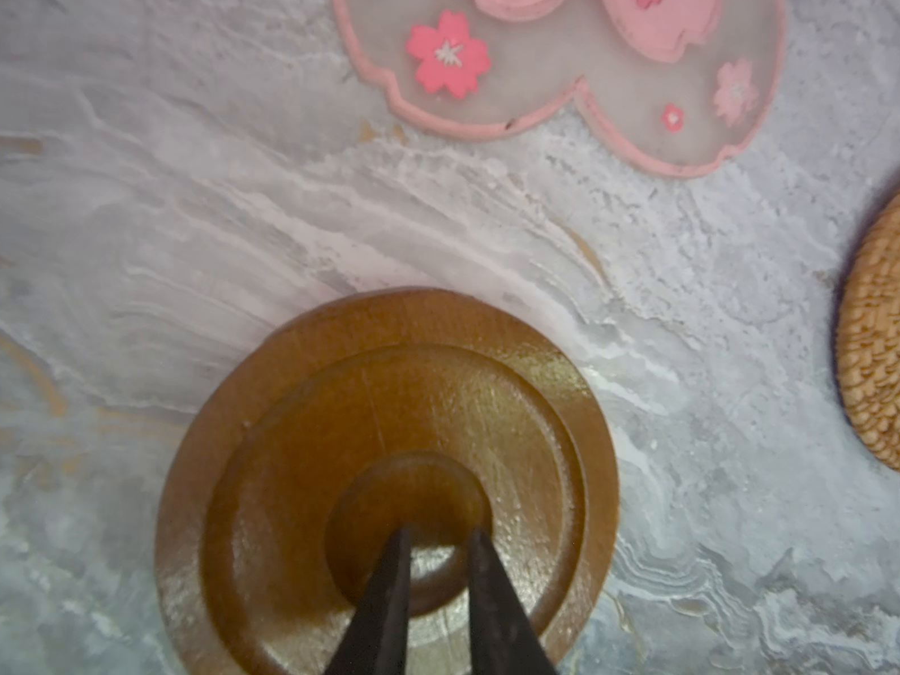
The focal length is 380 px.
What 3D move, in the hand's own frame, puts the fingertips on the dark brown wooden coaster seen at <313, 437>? left by 2.9 cm; up by 3.0 cm; forward by 0.4 cm
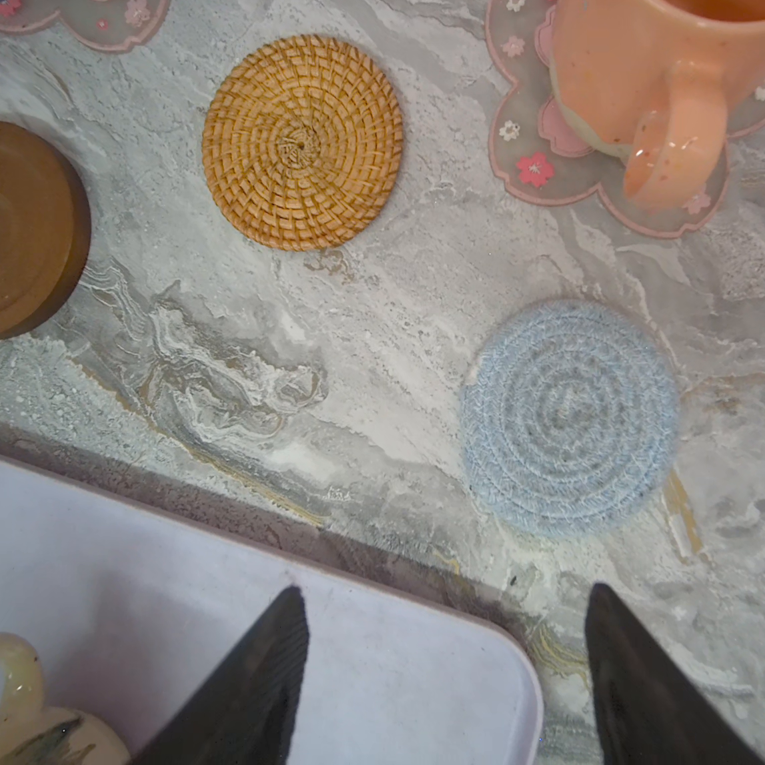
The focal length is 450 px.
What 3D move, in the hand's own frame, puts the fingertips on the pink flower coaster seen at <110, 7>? left by 18.7 cm; up by 13.9 cm; forward by 24.2 cm
